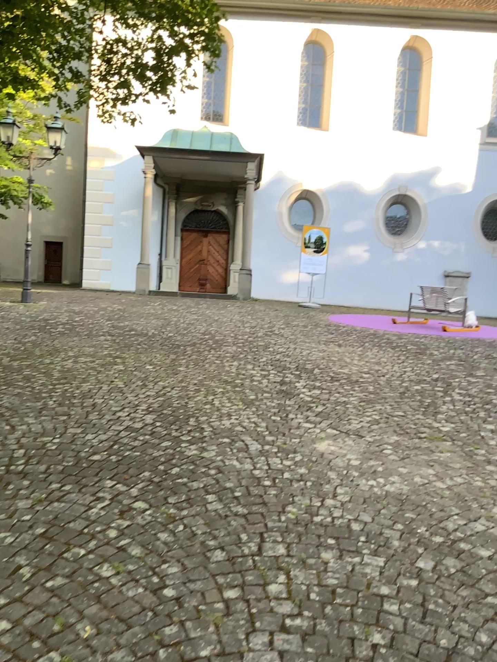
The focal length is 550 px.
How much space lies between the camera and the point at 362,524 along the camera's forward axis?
8.99ft

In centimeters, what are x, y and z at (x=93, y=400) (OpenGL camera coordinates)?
(-130, -65, -462)

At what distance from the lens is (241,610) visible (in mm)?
2018

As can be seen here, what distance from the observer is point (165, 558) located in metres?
2.33

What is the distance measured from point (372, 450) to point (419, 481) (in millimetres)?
593

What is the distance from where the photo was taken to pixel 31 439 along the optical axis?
12.0 feet

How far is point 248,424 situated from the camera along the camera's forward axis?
14.3 ft

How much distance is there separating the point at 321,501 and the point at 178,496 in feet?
2.53

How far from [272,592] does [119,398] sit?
2.91m

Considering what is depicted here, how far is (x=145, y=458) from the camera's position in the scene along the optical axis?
3.47m

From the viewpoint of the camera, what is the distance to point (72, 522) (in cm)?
260

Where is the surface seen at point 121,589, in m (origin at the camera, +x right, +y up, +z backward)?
(-0.48, -1.02, -2.10)

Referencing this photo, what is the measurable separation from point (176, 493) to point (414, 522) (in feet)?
4.10

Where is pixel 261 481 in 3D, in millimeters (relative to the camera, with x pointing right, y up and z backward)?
(82, -923, -3221)

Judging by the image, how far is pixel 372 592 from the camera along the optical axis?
2166 mm

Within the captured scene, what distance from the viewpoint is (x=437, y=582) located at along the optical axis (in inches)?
88.7

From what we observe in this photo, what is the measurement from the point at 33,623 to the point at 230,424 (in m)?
2.50
